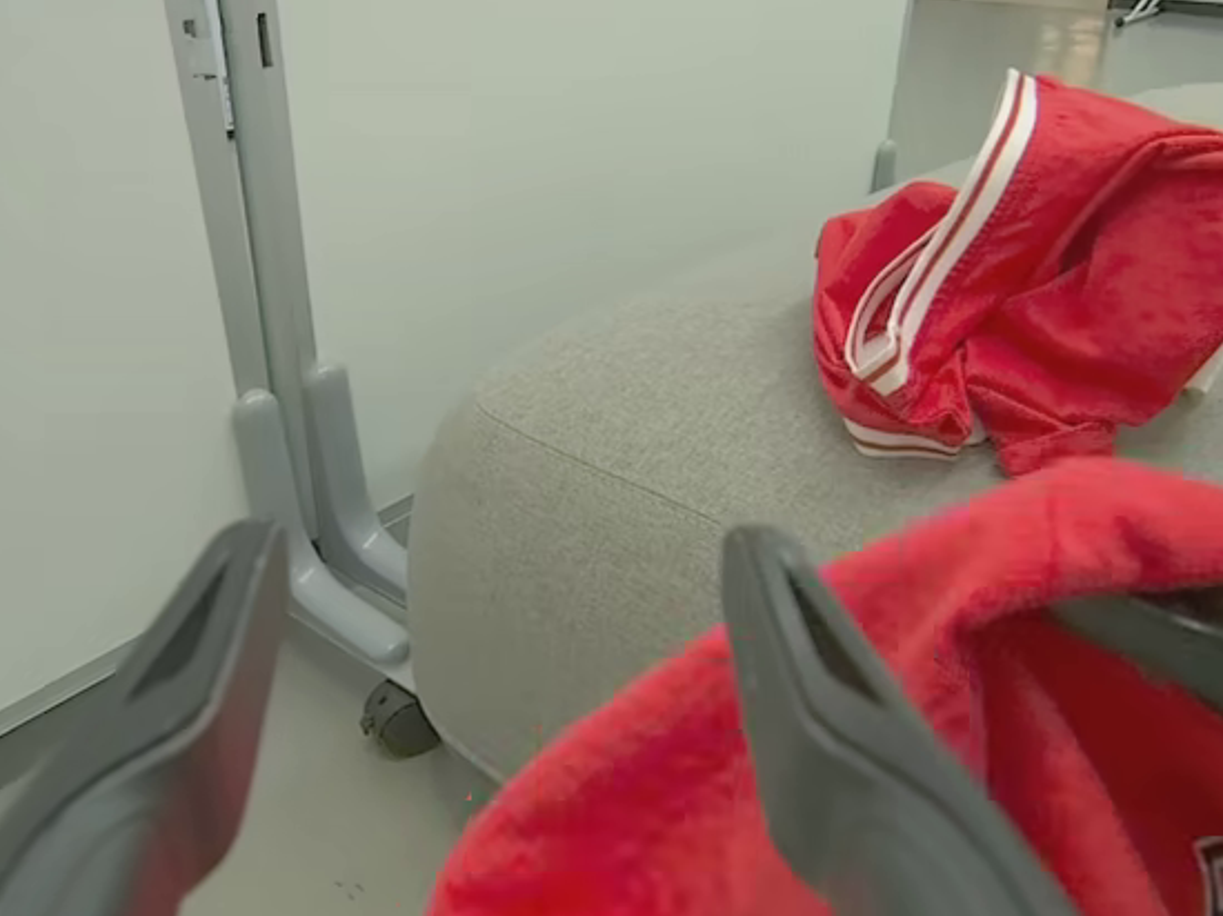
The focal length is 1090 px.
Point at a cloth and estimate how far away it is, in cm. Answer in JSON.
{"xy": [1039, 296], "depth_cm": 45.0}
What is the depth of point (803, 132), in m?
1.253
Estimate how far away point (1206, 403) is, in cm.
48.0
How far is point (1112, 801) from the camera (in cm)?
14.3
